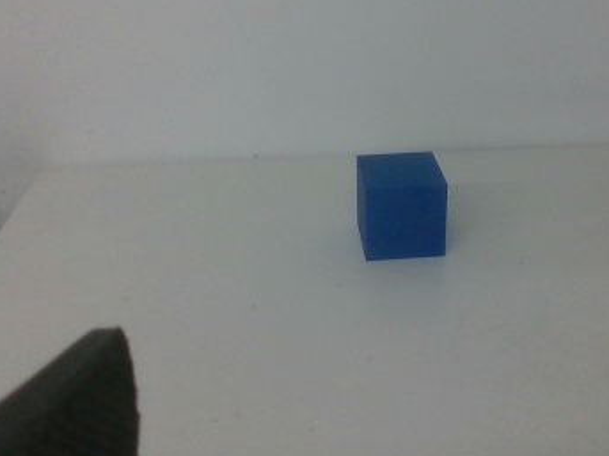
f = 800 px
The estimated width of the blue cube is 0.054m.
Relative to the camera, the blue cube sits at a depth of 0.488m.
